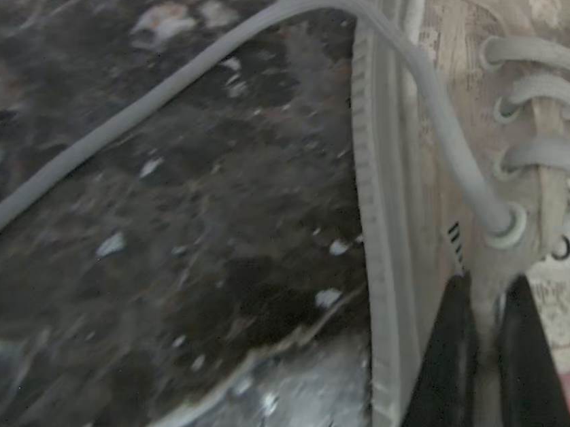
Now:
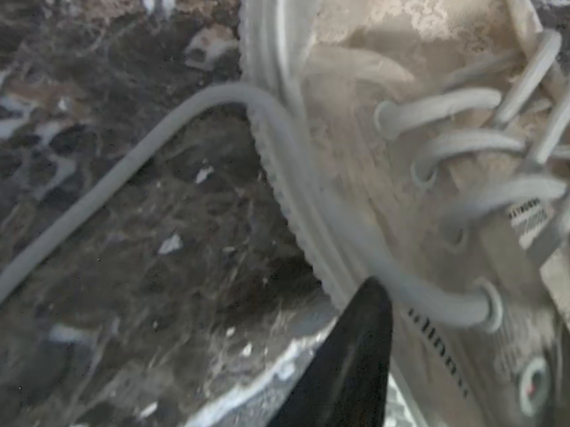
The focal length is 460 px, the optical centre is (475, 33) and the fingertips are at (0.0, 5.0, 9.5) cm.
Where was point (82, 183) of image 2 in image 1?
[9, 175]
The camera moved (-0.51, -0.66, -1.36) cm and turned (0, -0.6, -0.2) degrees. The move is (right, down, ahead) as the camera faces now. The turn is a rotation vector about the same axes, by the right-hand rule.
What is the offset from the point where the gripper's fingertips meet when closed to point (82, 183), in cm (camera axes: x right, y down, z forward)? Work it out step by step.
In image 1: (9, 175)
Lens distortion: small
Corrected for the turn = (9, 175) rotated by (0, 0.6, 0.2) degrees = (18, 172)
Disparity in x = 18 - 82 = -64 px
Pixels from centre = 18 - 475 = -457 px
Depth = (focal length * move right - pixels from centre * move ahead) / disparity = (460 * (-0.51) - (-457) * (-1.36)) / (-64) = (-234.6 - 621.52) / (-64) = -856.12 / (-64) = 13.4 cm
Right of the camera ≈ -11.5 cm
Down from the camera ≈ 4.1 cm
Offset = (right, down, depth) - fingertips = (-11.5, 4.1, 13.4) - (0.0, 5.0, 9.5) = (-11.5, -0.9, 3.9) cm
Between the fingers? no
